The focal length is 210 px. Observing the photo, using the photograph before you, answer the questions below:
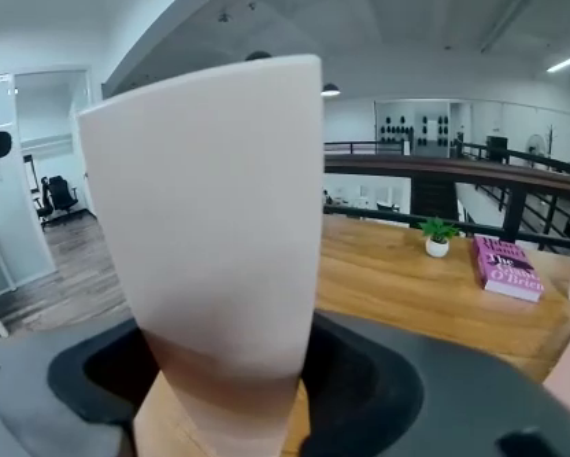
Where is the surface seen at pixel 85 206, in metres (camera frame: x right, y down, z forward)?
(-4.726, -0.426, 3.491)

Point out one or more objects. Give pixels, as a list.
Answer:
- box [207, 244]

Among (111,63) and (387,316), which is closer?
(387,316)

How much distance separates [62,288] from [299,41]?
6021mm

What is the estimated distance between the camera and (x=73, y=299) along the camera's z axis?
1187mm

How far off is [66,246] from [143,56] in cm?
285.7

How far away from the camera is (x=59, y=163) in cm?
274.2

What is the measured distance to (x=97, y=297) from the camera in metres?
1.301

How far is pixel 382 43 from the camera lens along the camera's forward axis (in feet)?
13.125

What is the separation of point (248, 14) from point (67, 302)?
15.557ft

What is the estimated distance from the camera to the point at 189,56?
3317 millimetres

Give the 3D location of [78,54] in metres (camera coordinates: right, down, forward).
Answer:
(-2.225, -1.996, 1.095)

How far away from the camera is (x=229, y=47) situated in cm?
336.6

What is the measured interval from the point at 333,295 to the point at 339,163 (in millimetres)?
587

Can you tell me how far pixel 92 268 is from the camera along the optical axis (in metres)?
1.644

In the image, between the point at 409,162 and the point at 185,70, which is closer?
the point at 409,162

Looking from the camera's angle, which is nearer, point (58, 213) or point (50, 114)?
point (50, 114)

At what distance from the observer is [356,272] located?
1.668 ft
